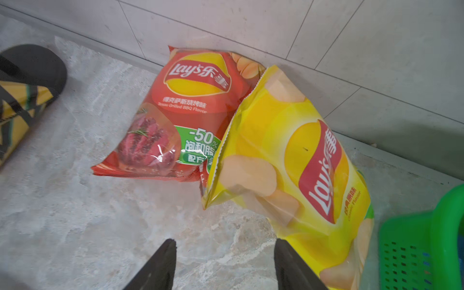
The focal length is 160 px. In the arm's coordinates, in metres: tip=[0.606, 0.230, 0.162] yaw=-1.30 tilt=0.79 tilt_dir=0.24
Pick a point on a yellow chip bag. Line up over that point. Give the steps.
Yellow chip bag: at (284, 169)
Spot straight below the gripper: (223, 225)
Gap right in the image ~ 0.046 m
Gap up in the image ~ 0.047 m
Image right, in the arm's axes = (cos(yaw), sin(yaw)) = (cos(-1.30), sin(-1.30)) = (0.267, -0.964)
Image up, in the arm's axes = (-sin(yaw), cos(yaw)) = (0.964, 0.267)
Move = gap right * image right + gap up * image up = 0.046 * (0.267, -0.964) + 0.047 * (0.964, 0.267) = (0.058, -0.032) m
Target = tip + move = (0.606, 0.230) + (0.058, -0.032) = (0.664, 0.198) m
Length of the move = sqrt(0.058**2 + (-0.032)**2) = 0.066 m
Lined up before the move (within 0.02 m)? 0.066 >= 0.02, so no
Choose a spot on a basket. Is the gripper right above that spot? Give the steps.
Basket: at (408, 265)
Spot straight below the gripper: (223, 225)
Gap right in the image ~ 0.195 m
Gap up in the image ~ -0.030 m
Image right, in the arm's axes = (cos(yaw), sin(yaw)) = (cos(-1.30), sin(-1.30)) = (0.267, -0.964)
Image up, in the arm's axes = (-sin(yaw), cos(yaw)) = (0.964, 0.267)
Move = gap right * image right + gap up * image up = 0.195 * (0.267, -0.964) + (-0.030) * (0.964, 0.267) = (0.023, -0.196) m
Target = tip + move = (0.606, 0.230) + (0.023, -0.196) = (0.629, 0.034) m
Length of the move = sqrt(0.023**2 + (-0.196)**2) = 0.197 m
Lined up (within 0.02 m)? 0.197 >= 0.02, so no
